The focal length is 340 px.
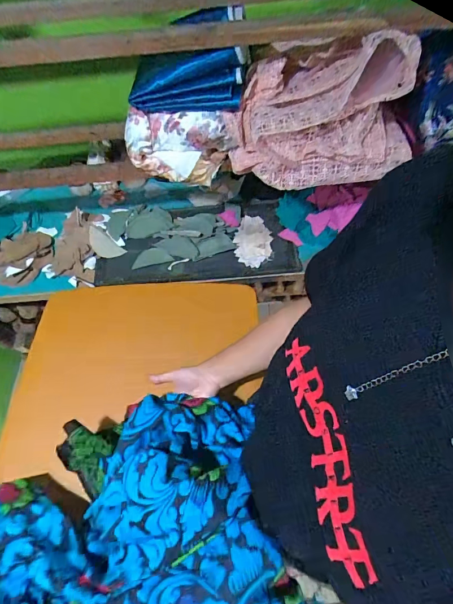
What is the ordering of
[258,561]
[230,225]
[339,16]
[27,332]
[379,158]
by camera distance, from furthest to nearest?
[27,332] > [230,225] > [379,158] > [339,16] > [258,561]

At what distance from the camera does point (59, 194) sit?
1.003 metres

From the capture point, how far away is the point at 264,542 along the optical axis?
0.474 meters

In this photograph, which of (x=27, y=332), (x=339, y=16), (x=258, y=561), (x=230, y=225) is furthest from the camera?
(x=27, y=332)

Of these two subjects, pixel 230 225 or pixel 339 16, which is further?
pixel 230 225

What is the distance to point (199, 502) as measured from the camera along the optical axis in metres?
0.456

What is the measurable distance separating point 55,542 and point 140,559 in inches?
4.86

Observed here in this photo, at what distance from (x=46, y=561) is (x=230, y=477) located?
0.264 m

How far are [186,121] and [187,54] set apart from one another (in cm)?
10.4

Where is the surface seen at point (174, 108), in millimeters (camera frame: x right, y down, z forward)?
(-91, -342, 603)

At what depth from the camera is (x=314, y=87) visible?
58.8 cm

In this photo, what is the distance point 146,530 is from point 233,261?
0.601 meters

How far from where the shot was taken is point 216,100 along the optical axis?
589mm

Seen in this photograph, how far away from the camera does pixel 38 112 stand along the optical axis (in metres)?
1.013

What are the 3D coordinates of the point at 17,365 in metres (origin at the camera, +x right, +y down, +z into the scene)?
(-0.780, 0.238, 1.280)

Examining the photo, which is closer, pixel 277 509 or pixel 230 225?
pixel 277 509

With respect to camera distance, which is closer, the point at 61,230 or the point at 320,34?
the point at 320,34

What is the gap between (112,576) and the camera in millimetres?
449

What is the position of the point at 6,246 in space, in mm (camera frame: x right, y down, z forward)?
(-600, -152, 935)

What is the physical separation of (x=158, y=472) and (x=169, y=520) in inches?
2.36

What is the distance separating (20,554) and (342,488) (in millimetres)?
466

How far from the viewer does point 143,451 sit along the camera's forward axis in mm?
484

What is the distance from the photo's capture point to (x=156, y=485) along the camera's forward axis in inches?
17.91
